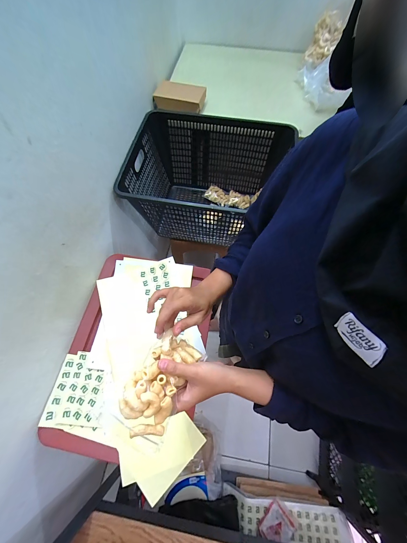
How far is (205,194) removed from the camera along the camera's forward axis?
1.007 meters

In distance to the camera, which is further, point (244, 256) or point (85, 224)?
point (85, 224)

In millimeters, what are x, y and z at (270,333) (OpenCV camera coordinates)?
(86, 80, 265)

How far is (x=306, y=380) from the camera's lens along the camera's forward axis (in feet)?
0.770

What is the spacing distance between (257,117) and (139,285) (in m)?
1.016

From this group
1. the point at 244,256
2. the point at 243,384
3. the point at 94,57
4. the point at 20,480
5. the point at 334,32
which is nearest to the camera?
the point at 243,384

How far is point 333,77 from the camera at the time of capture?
0.562m

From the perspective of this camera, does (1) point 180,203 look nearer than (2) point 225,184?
Yes

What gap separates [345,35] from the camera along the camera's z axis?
0.494 m

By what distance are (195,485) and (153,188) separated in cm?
123.6

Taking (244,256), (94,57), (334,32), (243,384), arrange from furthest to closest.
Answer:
(334,32)
(94,57)
(244,256)
(243,384)

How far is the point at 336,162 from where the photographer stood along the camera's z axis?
201 mm

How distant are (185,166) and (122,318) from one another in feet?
2.463

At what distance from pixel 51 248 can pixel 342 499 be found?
4.640 feet

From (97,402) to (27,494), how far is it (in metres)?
0.288

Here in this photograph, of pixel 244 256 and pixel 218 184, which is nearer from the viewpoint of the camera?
pixel 244 256

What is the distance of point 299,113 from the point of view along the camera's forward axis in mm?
1100

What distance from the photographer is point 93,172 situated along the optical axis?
0.550m

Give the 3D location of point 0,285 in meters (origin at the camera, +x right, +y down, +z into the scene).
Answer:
(-0.345, 0.024, 0.348)

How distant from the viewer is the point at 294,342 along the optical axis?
232mm

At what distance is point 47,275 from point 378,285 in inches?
22.21

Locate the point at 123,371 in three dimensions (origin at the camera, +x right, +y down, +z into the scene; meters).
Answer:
(-0.220, 0.276, 0.566)

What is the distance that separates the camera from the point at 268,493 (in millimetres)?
829
